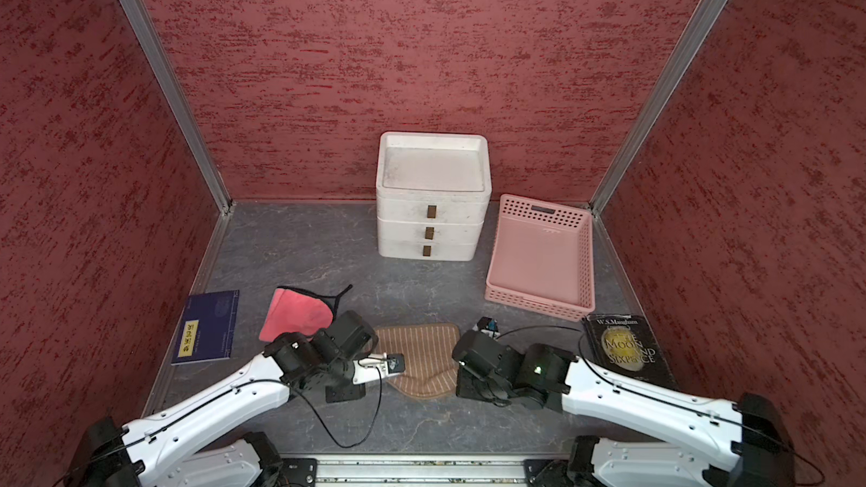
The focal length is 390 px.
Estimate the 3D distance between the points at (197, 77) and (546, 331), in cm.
105.9
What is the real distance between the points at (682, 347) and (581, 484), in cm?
46.8
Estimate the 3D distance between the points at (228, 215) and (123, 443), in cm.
90.3
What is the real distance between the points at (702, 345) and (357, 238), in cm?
86.9
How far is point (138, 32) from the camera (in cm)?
84.2
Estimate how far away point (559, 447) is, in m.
0.80
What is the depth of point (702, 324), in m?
0.85
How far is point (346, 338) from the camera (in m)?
0.59
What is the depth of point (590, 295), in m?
0.95
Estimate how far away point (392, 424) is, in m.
0.82
